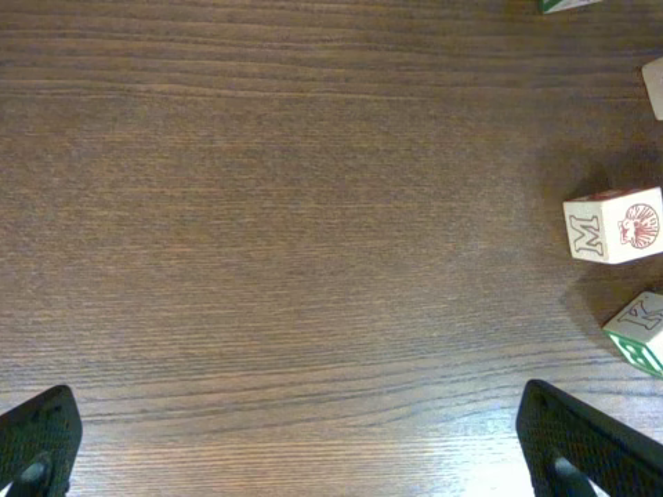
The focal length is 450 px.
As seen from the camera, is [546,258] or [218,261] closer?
[218,261]

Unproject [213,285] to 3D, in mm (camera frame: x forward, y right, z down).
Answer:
(222, -60, 18)

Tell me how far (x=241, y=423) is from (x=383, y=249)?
116 mm

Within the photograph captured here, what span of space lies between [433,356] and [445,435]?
0.145 ft

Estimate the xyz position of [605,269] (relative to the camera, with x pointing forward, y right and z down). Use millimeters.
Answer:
(248, 146, 12)

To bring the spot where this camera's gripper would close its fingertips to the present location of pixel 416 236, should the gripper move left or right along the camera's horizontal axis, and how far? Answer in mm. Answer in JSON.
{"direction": "right", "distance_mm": 50}

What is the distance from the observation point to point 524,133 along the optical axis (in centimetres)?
23.7

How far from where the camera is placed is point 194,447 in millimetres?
227

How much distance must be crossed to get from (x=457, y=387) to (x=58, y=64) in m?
0.258

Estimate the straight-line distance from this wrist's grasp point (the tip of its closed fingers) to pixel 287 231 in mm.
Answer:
138

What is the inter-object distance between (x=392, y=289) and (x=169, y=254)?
0.115 meters

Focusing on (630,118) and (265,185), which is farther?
(630,118)

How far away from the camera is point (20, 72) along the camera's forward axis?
0.203 meters

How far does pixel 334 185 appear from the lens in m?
0.226

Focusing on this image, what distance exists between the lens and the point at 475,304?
0.241m

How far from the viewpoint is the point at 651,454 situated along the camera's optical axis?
70 millimetres

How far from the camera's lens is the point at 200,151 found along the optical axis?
21.6 centimetres

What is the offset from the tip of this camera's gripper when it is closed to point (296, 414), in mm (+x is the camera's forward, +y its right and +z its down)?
(138, -11, 53)

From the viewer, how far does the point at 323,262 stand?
228 millimetres

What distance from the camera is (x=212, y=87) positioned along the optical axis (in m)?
0.215

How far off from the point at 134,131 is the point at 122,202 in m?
0.035

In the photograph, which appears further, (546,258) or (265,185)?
(546,258)

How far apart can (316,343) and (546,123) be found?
0.164 meters

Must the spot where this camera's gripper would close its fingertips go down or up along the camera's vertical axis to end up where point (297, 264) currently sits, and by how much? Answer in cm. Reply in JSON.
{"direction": "up", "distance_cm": 2.6}

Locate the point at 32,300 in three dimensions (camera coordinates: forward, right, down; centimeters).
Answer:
(21.1, -14.8, 2.6)
